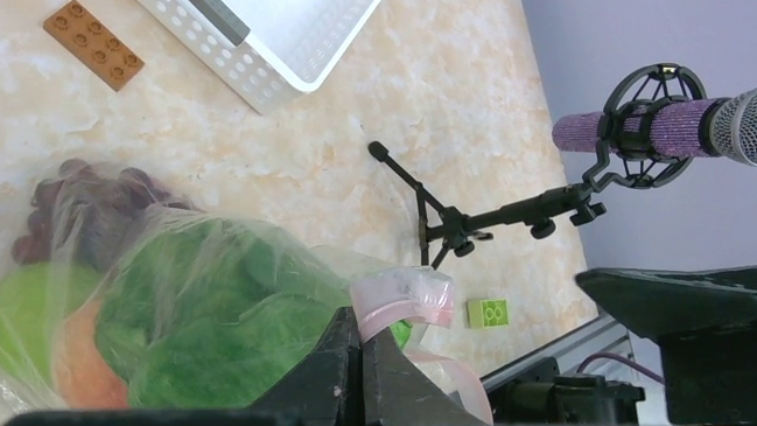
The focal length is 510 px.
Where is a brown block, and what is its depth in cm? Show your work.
Position in the image: (71, 25)
Edge pixels: (79, 59), (107, 29)
Span in pixels = sqrt((107 - 79)^2 + (59 - 29)^2) = 41 px
Real span: about 3.2 cm
Depth = focal length * real span / span in pixels = 510 * 3.2 / 41 = 39.8 cm
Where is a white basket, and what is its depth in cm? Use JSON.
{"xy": [270, 22], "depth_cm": 48.3}
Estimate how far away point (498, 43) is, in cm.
71.5
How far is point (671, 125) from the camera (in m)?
0.37
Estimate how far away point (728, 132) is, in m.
0.32
